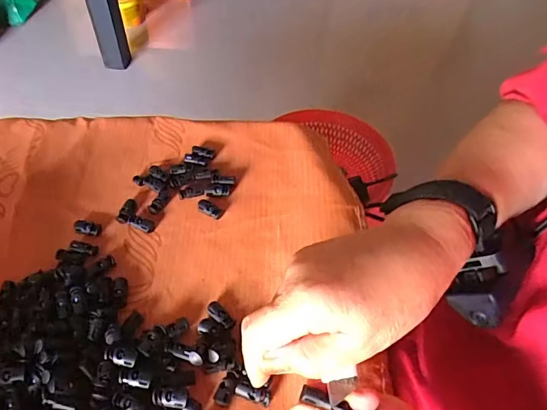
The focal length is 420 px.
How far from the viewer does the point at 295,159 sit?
0.49 meters

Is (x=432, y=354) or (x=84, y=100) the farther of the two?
(x=84, y=100)

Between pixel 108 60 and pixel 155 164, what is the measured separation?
1056mm

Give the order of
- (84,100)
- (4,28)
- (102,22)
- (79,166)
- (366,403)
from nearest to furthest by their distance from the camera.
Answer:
(366,403) < (79,166) < (102,22) < (4,28) < (84,100)

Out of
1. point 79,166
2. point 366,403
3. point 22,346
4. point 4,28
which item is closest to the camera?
point 366,403

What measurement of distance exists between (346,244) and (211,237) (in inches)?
6.99

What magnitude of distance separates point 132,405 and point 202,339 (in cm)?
7.3

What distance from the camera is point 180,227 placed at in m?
0.43

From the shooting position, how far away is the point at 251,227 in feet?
1.42

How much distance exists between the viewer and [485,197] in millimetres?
309

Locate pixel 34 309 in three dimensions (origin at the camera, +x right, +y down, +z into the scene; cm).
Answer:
(-20.8, 9.2, 34.2)

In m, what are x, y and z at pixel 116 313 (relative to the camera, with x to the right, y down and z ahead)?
(-0.140, 0.097, 0.361)

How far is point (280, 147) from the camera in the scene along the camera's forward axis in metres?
0.51

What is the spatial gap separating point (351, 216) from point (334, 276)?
0.611 ft

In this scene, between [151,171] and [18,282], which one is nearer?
[18,282]

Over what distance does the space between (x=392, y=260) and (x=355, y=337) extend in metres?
0.05

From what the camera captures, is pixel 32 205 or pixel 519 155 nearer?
pixel 519 155

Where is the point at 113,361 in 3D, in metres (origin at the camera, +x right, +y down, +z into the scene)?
(-0.128, 0.125, 0.322)

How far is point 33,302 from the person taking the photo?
349mm

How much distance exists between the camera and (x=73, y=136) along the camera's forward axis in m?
0.48

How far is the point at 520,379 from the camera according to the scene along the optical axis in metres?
0.30

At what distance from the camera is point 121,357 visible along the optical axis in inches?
12.75

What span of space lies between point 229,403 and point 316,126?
670mm
